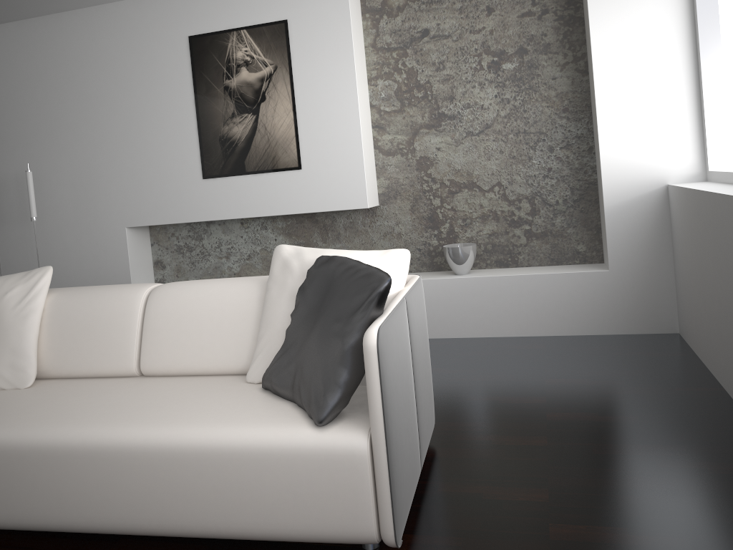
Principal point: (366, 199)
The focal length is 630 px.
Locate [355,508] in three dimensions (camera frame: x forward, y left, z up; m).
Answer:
(1.71, 0.03, -0.84)

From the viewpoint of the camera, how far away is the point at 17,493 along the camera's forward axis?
1.95 metres

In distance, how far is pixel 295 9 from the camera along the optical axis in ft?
13.7

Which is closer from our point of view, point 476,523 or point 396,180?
point 476,523

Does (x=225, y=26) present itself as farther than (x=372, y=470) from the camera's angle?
Yes

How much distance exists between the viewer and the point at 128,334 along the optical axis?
2521 mm

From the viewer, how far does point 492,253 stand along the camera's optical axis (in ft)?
13.8

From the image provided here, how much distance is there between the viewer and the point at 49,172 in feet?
15.7

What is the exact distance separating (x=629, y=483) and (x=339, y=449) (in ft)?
3.34

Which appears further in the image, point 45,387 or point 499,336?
point 499,336

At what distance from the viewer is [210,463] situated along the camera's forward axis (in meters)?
1.80

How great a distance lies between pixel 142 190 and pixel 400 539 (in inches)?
136

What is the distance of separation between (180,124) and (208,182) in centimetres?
46

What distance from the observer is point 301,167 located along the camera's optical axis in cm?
423

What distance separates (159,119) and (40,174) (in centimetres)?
112

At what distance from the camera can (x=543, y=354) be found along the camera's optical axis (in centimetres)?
350

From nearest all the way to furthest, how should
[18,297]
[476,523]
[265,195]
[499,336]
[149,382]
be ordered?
[476,523], [149,382], [18,297], [499,336], [265,195]

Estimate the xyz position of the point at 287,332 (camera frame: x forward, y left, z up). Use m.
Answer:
(2.18, 0.27, -0.46)

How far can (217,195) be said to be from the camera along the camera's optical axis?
4.42 m

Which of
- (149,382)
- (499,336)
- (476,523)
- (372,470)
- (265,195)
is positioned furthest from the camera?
(265,195)

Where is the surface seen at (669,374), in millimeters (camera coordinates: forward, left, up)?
(3014, -1450, -836)

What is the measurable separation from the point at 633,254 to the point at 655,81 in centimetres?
101

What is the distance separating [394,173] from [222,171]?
3.94 ft
